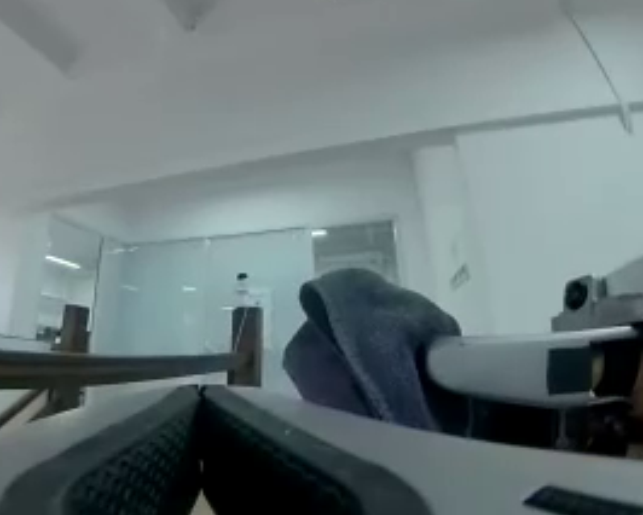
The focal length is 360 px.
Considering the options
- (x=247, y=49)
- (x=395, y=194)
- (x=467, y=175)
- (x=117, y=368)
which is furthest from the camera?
(x=395, y=194)

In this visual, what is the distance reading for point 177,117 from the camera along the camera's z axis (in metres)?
3.009

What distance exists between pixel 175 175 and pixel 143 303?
287.6cm

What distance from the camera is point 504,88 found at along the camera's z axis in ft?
8.908

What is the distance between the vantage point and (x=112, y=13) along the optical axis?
2823mm

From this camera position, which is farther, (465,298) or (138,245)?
(138,245)

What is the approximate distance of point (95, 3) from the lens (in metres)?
2.647

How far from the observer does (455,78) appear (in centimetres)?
277.6

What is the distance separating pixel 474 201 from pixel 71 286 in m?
4.900

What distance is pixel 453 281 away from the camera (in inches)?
142.35

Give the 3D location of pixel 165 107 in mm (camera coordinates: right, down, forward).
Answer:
(-1425, -1440, 3052)

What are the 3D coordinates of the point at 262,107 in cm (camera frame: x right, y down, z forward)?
(-45.5, -126.8, 291.0)

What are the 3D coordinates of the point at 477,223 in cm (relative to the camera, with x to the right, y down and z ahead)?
(112.1, -22.5, 267.6)

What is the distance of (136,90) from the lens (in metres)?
3.150

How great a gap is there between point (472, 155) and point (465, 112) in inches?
12.88

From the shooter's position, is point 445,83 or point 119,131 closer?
point 445,83

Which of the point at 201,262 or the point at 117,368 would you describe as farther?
the point at 201,262

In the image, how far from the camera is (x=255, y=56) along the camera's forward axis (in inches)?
119.99

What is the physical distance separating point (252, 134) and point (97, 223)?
10.794 ft

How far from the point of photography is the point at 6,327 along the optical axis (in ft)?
9.828

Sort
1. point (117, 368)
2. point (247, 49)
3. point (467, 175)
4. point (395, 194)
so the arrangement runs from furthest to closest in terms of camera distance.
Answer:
point (395, 194), point (247, 49), point (467, 175), point (117, 368)

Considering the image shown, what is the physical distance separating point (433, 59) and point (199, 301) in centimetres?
413.0

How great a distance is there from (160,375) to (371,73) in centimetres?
275.1
